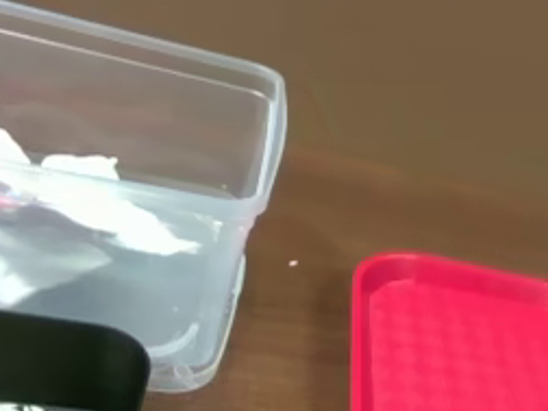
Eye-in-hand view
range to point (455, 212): 57.2 centimeters
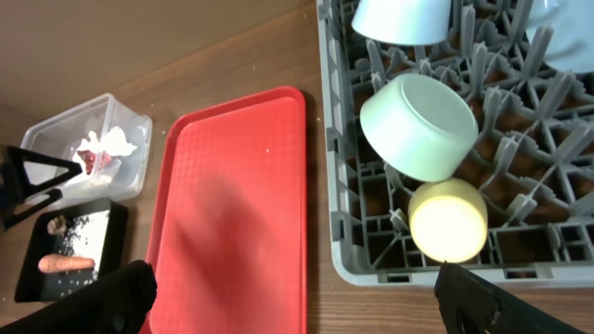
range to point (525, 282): 22.3 centimeters
